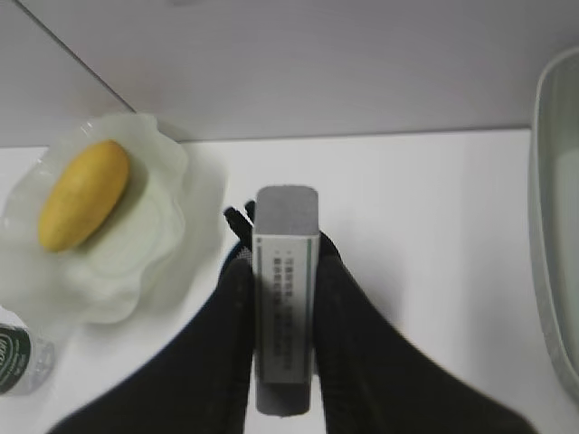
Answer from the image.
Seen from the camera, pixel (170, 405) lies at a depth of 0.061 meters.
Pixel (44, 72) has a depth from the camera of 0.420 meters.
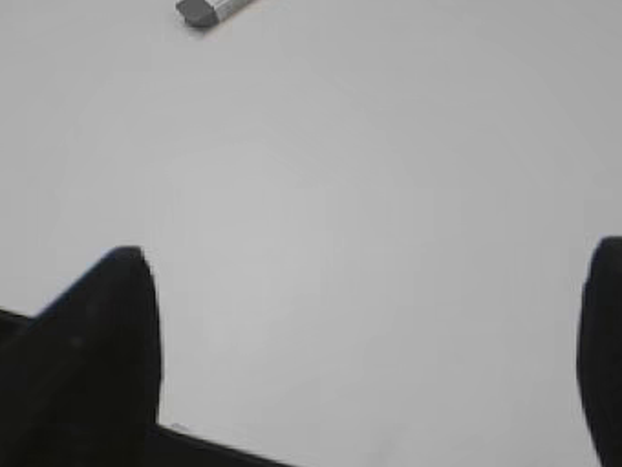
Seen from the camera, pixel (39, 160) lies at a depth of 0.389 meters.
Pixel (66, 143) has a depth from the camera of 0.391 meters.
